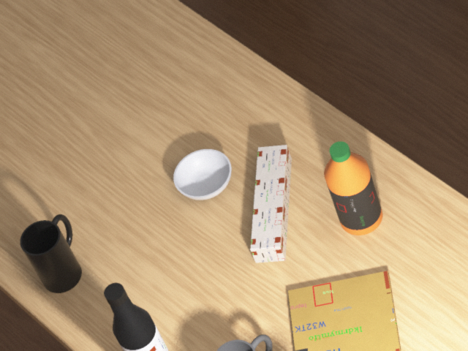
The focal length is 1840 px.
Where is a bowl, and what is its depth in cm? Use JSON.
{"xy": [202, 174], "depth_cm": 301.4}
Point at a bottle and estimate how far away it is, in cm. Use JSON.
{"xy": [132, 322], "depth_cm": 267.5}
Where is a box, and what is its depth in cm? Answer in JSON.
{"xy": [270, 204], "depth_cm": 290.0}
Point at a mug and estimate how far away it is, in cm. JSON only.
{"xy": [52, 254], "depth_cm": 286.7}
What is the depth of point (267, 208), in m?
2.898
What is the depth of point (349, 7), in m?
3.981
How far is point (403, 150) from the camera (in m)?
3.725
